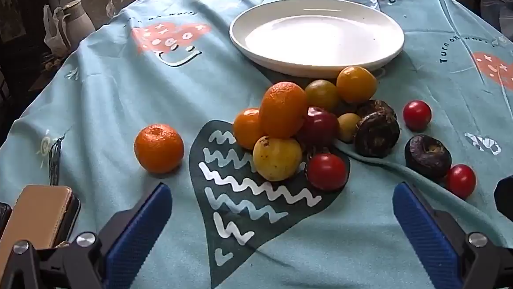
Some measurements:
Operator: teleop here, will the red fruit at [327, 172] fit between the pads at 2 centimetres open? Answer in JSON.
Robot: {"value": false}
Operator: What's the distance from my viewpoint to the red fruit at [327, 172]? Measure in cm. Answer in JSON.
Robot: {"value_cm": 20.0}
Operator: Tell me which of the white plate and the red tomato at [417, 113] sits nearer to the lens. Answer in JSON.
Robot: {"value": "red tomato"}
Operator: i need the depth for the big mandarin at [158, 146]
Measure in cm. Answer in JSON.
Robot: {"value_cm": 21.1}
